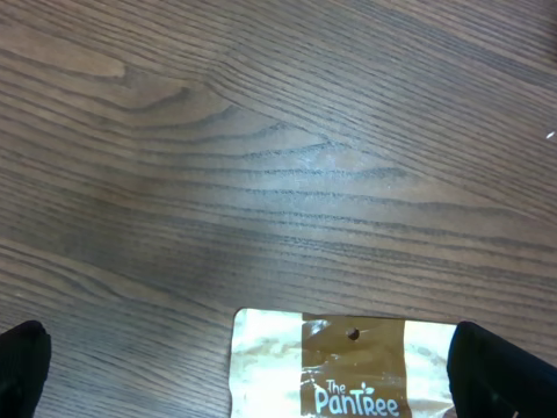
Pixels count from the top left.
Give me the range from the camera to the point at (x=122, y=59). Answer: The depth is 8.8 in.
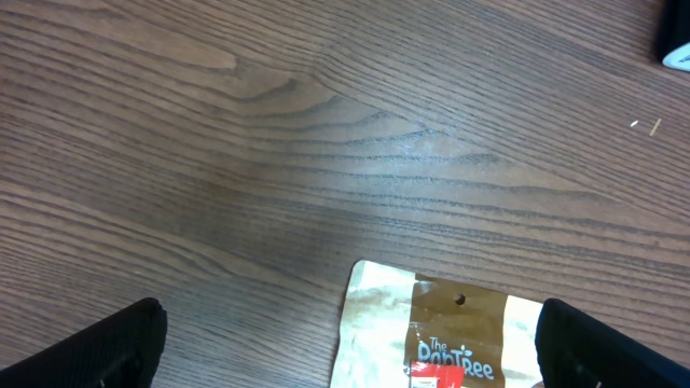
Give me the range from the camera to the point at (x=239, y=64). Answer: The depth is 9.0 in.
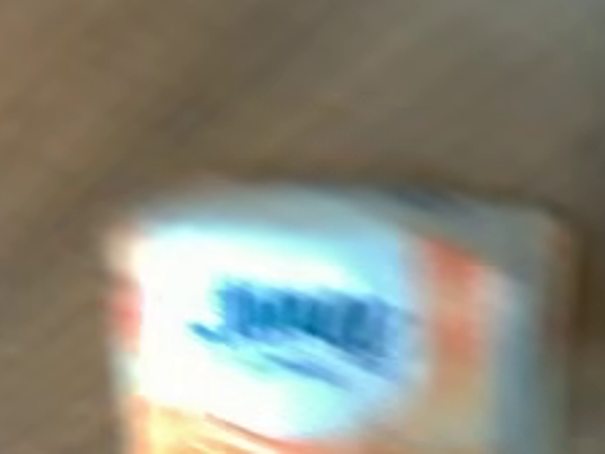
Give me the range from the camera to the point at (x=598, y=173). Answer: The depth is 4.1 in.
